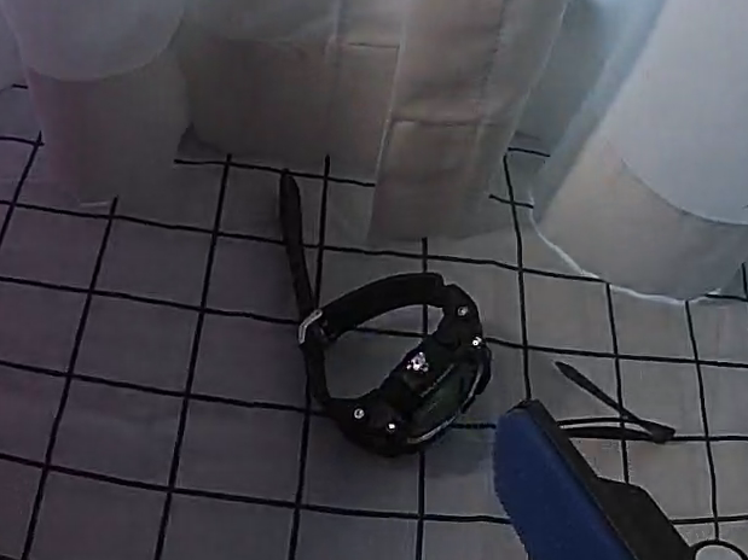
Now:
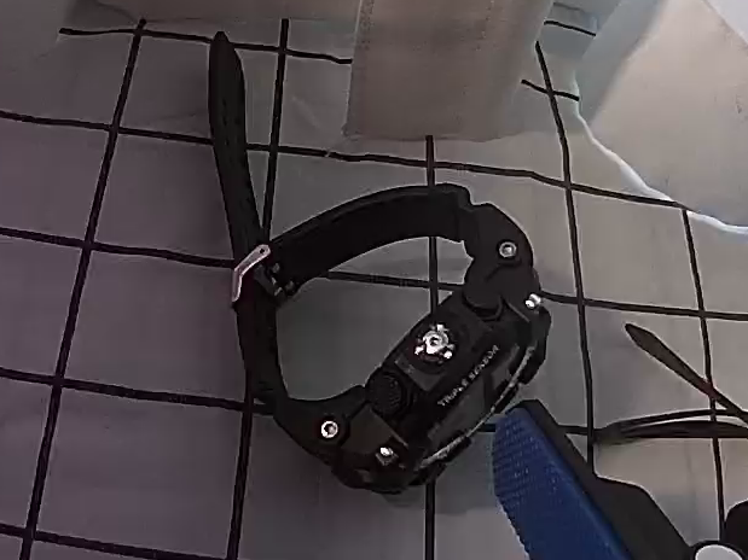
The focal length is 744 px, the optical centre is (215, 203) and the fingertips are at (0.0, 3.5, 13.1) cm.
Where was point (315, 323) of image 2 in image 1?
[348, 355]
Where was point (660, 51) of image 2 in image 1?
[581, 179]
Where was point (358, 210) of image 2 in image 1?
[375, 288]
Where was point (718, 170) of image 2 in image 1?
[626, 258]
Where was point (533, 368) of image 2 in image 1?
[483, 384]
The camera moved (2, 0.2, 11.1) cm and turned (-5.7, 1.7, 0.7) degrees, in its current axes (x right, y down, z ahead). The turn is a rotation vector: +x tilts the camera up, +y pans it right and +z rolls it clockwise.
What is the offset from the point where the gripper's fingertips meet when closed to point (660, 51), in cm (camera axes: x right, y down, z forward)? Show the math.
Match in image 1: (581, 179)
Lens distortion: too large to triangulate
Depth by eye ≈ 18.5 cm
Right of the camera ≈ 12.9 cm
Down from the camera ≈ -4.4 cm
Offset = (right, down, depth) - fingertips = (12.9, -4.4, 18.5) - (0.0, 3.5, 13.1) = (12.9, -7.9, 5.4) cm
Between the fingers? no
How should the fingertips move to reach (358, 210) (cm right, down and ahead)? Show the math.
Match in image 1: (375, 288)
Lens distortion: small
Corrected for the turn = (375, 288) rotated by (5.7, -1.7, -0.7) degrees = (352, 212)
Disparity in x = 352 - 358 = -6 px, too small to triangulate
Depth by eye ≈ 16.7 cm
Right of the camera = (x - centre x) × depth / focal length = (358 - 215) × 16.7 / 744 = 3.2 cm
Down from the camera = (y - centre y) × depth / focal length = (210 - 203) × 16.7 / 744 = 0.2 cm
Offset = (right, down, depth) - fingertips = (3.2, 0.2, 16.7) - (0.0, 3.5, 13.1) = (3.2, -3.3, 3.6) cm
Between the fingers? no
